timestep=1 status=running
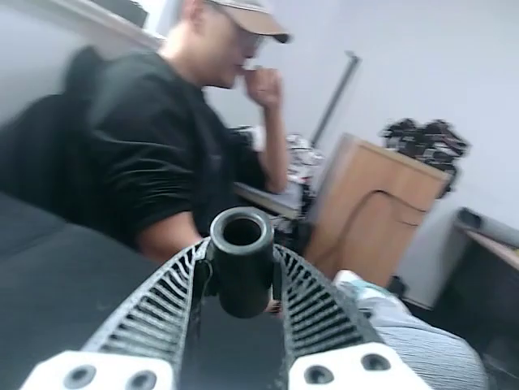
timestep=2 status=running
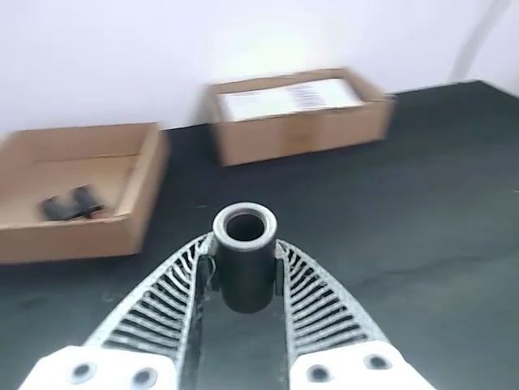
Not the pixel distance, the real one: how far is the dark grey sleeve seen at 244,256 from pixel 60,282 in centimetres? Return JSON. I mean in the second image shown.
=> {"estimate_cm": 23.5}
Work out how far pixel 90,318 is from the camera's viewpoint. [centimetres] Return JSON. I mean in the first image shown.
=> {"estimate_cm": 32.9}
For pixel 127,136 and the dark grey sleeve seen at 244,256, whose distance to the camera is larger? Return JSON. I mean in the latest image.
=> {"estimate": "pixel 127,136"}
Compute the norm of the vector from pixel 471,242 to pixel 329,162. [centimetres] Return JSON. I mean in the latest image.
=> {"estimate_cm": 15.4}
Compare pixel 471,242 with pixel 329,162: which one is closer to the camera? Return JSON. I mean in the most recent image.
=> {"estimate": "pixel 471,242"}
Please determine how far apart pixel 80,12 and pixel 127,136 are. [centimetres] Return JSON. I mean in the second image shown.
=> {"estimate_cm": 13.0}
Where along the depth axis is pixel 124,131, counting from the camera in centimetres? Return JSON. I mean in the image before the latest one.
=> {"estimate_cm": 53.3}
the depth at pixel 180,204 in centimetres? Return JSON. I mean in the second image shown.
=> {"estimate_cm": 35.4}
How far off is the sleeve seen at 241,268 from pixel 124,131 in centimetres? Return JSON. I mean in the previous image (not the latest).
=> {"estimate_cm": 47.0}
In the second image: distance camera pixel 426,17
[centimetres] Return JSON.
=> {"estimate_cm": 49.1}
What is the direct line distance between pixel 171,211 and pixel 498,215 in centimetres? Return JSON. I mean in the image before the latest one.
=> {"estimate_cm": 214.0}
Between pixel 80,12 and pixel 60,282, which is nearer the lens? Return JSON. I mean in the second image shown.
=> {"estimate": "pixel 60,282"}
